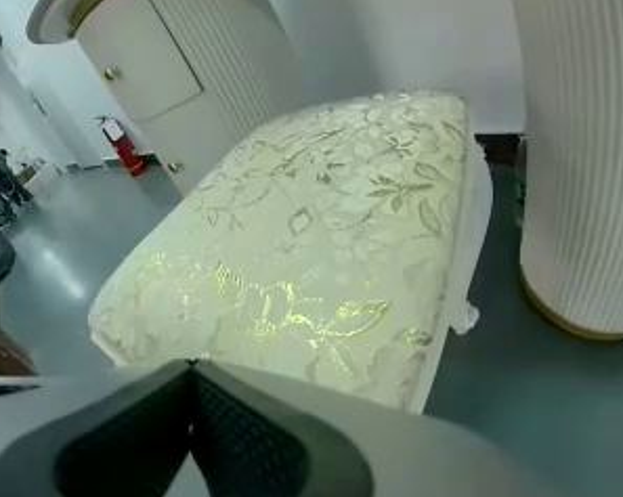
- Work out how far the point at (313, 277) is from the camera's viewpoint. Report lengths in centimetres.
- About 17.6 centimetres.
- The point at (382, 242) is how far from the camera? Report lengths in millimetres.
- The point at (382, 242) sits about 179 millimetres away.
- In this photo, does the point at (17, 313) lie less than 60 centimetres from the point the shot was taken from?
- nope
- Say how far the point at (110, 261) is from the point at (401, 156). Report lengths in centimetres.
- Around 150.8 centimetres.
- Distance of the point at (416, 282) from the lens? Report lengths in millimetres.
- Roughly 162 millimetres.
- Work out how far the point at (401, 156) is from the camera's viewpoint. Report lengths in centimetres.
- Depth: 22.5 centimetres.
